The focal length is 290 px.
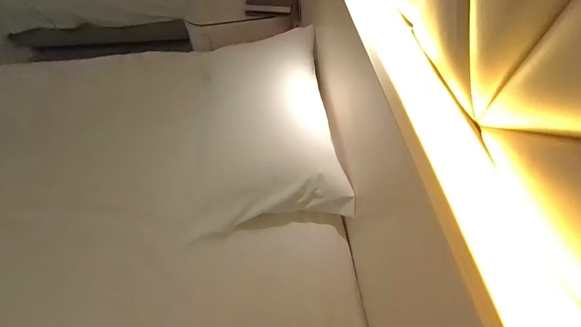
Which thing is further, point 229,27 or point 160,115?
point 229,27

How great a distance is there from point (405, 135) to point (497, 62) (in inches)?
5.51

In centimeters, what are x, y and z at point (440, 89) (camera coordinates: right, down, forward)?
(25.5, -12.6, 50.0)

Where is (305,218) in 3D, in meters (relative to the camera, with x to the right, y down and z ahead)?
(0.040, 0.153, 0.812)

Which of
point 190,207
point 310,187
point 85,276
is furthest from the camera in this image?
point 310,187

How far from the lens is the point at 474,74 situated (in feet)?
1.350

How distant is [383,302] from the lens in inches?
25.63

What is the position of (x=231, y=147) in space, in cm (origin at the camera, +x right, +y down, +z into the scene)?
(-14.8, -4.0, 73.0)

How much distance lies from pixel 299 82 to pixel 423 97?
46.2cm

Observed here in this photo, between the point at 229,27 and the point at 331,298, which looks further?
the point at 229,27

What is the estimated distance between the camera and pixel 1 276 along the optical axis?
0.263 meters

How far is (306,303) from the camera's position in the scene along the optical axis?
0.643m

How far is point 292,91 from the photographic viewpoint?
874 millimetres

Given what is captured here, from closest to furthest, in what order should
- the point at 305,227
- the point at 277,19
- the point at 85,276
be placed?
1. the point at 85,276
2. the point at 305,227
3. the point at 277,19

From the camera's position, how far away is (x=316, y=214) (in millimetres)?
818

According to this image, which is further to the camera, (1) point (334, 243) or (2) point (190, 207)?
(1) point (334, 243)

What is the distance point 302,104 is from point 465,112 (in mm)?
476

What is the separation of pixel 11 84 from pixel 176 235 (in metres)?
0.346

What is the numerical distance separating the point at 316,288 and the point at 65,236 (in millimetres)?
497

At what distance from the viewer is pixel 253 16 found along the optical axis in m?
1.438

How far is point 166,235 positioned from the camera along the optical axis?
55.8cm

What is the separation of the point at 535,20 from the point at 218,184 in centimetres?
59.5

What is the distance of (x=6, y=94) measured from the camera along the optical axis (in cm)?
37.0
